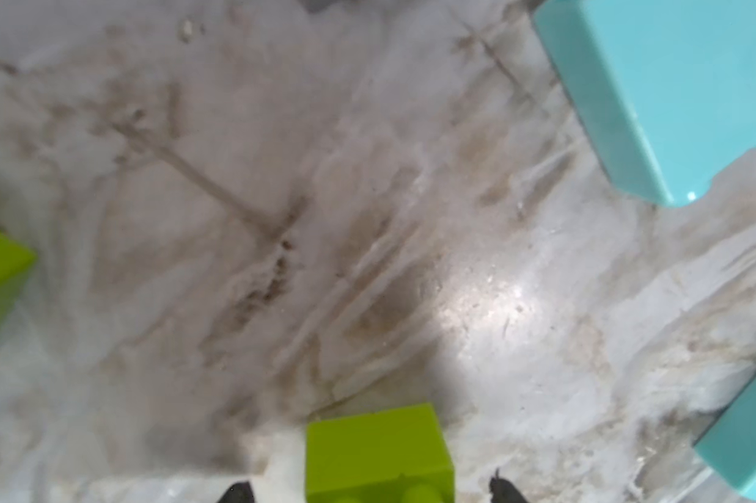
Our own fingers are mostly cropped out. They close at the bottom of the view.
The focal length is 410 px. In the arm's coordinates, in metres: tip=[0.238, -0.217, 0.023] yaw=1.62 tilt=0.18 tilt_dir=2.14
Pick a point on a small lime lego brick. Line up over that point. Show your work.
Small lime lego brick: at (378, 458)
Where the gripper would land: (373, 501)
Offset right in the image ≈ 0.002 m
Offset up in the image ≈ 0.014 m
Image right, in the arm's axes = (cos(yaw), sin(yaw)) = (cos(1.62), sin(1.62)) = (-0.049, 0.999)
Image up, in the arm's axes = (-sin(yaw), cos(yaw)) = (-0.999, -0.049)
Move = offset right × image right + offset up × image up = 0.002 × (-0.049, 0.999) + 0.014 × (-0.999, -0.049) = (-0.014, 0.001) m
New position = tip + move = (0.238, -0.217) + (-0.014, 0.001) = (0.224, -0.216) m
Length of the move = √((-0.014)² + 0.001²) = 0.014 m
Lined up to begin with (within 0.02 m)? 0.014 < 0.02, so yes
